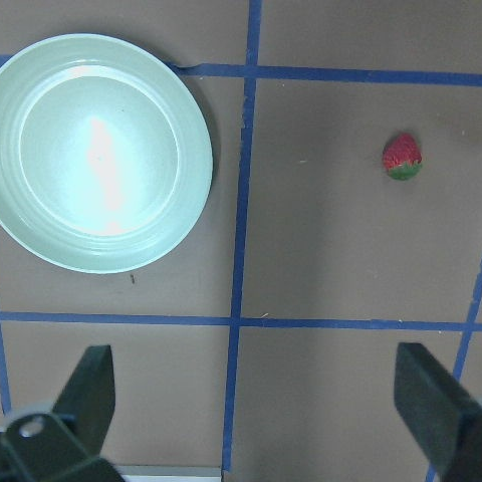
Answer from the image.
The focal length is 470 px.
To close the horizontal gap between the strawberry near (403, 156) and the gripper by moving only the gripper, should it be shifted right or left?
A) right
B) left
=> A
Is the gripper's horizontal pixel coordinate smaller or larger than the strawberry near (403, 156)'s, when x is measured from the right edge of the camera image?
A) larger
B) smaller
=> A
